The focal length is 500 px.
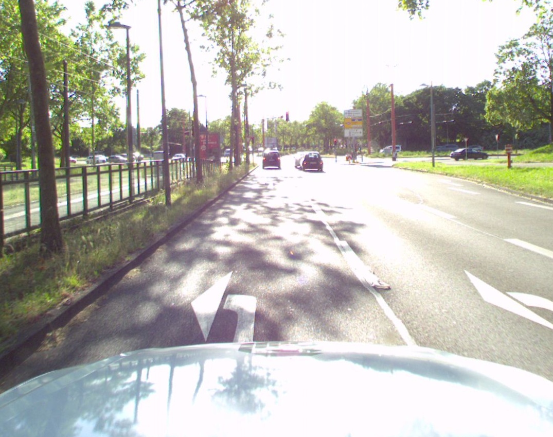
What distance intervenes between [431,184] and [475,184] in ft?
5.91

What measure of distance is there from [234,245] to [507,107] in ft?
130

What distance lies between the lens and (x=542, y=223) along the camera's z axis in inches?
415

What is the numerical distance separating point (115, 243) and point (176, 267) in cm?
89

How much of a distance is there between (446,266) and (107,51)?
37371 millimetres

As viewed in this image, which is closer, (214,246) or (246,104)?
(214,246)

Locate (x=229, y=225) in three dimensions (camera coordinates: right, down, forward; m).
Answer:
(-1.01, 0.12, 10.67)

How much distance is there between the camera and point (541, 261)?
710 centimetres

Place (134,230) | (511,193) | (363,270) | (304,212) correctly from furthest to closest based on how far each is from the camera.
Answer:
(511,193), (304,212), (134,230), (363,270)

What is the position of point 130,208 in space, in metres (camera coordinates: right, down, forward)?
(-3.27, -0.24, 11.18)

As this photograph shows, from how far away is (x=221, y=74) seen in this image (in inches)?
1551

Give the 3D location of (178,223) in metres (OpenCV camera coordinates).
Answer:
(-1.96, 0.07, 10.07)

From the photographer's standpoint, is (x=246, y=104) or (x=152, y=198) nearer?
(x=152, y=198)

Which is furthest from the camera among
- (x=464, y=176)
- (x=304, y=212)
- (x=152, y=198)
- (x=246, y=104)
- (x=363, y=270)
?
(x=246, y=104)

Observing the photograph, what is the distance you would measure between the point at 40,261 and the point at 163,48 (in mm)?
8191

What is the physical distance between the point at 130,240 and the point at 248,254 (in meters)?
1.78

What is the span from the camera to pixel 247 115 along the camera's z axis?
5057 centimetres

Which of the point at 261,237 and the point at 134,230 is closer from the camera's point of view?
the point at 134,230

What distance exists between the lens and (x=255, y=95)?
48071 millimetres

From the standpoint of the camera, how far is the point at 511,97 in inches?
1619

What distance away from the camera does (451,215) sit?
1196 cm

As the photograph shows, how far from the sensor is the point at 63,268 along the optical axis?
18.6 feet

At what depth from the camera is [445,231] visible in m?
9.78
